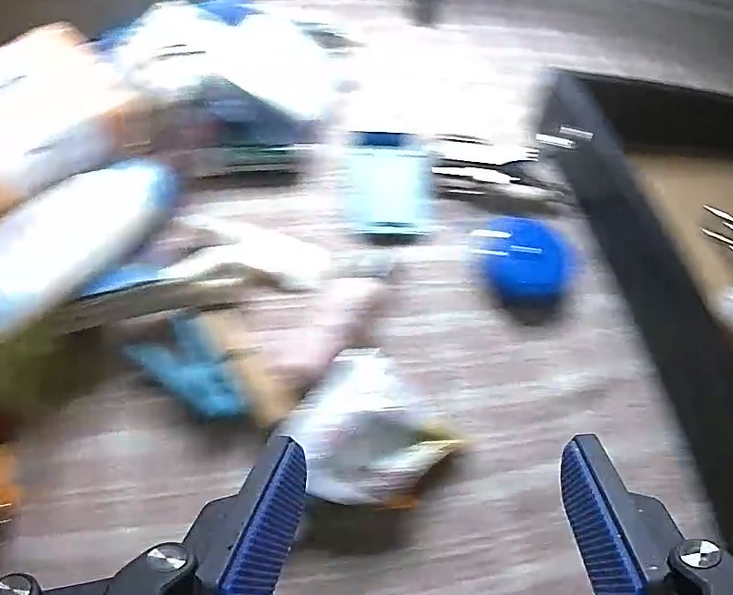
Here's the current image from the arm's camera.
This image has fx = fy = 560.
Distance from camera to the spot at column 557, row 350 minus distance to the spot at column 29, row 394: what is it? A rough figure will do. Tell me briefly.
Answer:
It's 0.04 m farther away.
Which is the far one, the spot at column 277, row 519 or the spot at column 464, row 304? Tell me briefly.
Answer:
It would be the spot at column 464, row 304.
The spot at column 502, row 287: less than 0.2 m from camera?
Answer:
no
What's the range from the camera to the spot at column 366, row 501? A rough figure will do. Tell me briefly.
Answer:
About 0.19 m.
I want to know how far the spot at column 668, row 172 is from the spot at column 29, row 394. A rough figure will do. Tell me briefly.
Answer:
That's roughly 0.40 m.
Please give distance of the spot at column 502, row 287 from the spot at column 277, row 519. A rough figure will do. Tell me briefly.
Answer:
It comes to 0.19 m.
